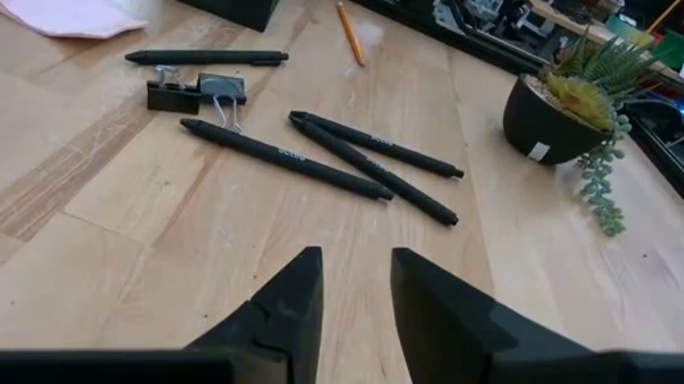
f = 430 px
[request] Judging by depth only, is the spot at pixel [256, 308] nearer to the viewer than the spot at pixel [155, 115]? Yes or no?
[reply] yes
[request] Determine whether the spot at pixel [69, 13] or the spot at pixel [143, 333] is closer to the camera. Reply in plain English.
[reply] In the comparison between the spot at pixel [69, 13] and the spot at pixel [143, 333], the closer to the camera is the spot at pixel [143, 333].
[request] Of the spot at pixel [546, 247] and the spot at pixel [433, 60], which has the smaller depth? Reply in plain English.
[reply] Of the spot at pixel [546, 247] and the spot at pixel [433, 60], the camera is closer to the spot at pixel [546, 247].
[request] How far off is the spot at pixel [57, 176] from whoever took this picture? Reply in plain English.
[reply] From where the picture was taken, the spot at pixel [57, 176] is about 199 millimeters away.
